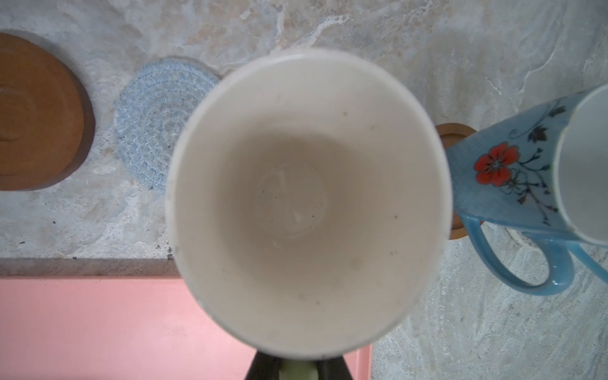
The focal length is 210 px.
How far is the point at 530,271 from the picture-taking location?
0.25 metres

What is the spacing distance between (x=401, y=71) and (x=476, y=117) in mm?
97

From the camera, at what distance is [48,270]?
179 millimetres

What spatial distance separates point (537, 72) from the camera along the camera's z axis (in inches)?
9.36

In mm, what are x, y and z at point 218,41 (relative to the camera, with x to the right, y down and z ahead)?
(-67, -136, 190)

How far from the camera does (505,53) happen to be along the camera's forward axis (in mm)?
231

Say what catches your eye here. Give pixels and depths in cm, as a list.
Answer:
- flowered blue mug [500, 184]: 13.5 cm

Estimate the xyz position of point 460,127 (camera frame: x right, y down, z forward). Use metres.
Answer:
(0.168, -0.072, 0.214)

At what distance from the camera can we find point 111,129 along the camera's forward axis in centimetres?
18.2

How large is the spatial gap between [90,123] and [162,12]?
10.7cm

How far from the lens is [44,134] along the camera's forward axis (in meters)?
0.17

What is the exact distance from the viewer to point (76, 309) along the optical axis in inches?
7.16

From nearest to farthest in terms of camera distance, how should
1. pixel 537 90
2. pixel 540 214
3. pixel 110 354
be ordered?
pixel 540 214
pixel 110 354
pixel 537 90

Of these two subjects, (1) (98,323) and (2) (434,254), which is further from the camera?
(1) (98,323)

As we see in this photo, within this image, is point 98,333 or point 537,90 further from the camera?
point 537,90

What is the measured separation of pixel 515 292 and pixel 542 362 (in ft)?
0.31

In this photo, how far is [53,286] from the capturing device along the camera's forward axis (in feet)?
0.59

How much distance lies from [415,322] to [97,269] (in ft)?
1.02
